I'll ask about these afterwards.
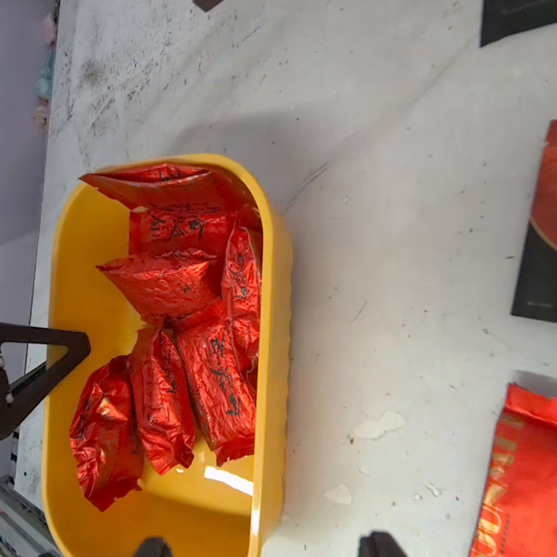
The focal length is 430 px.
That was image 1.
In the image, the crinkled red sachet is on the left.
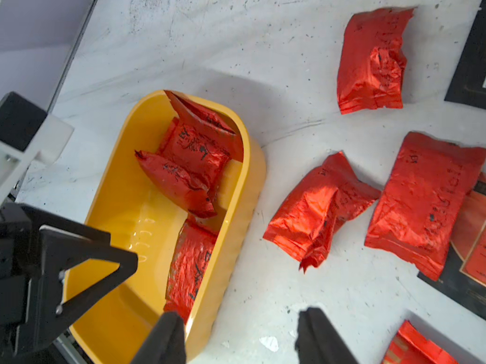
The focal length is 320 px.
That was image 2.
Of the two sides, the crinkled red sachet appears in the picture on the right.
